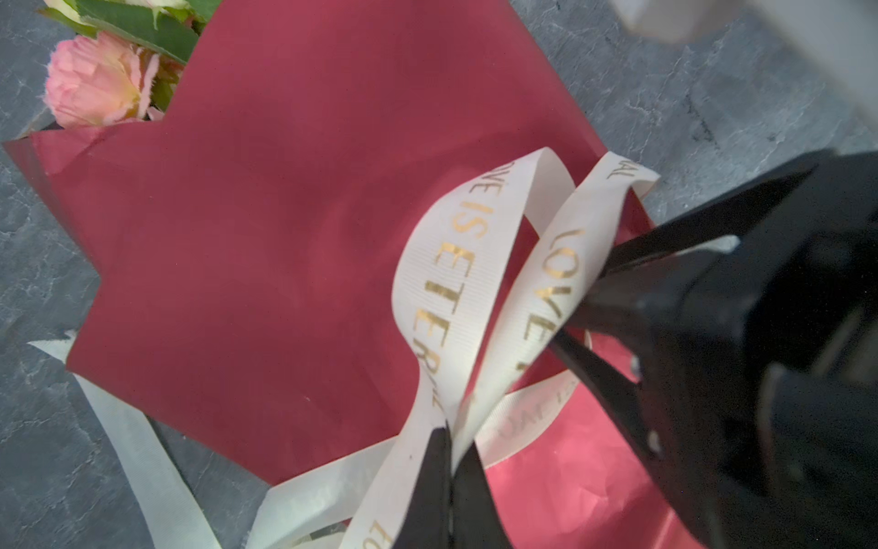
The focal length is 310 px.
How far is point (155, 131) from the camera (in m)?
0.130
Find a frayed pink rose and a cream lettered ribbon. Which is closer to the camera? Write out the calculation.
Frayed pink rose: at (102, 73), depth ≈ 14.1 cm
Cream lettered ribbon: at (458, 248), depth ≈ 8.4 cm
Comparison: 8.4 < 14.1
Closer to the camera: cream lettered ribbon
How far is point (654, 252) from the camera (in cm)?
11.0
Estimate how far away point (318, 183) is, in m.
0.145
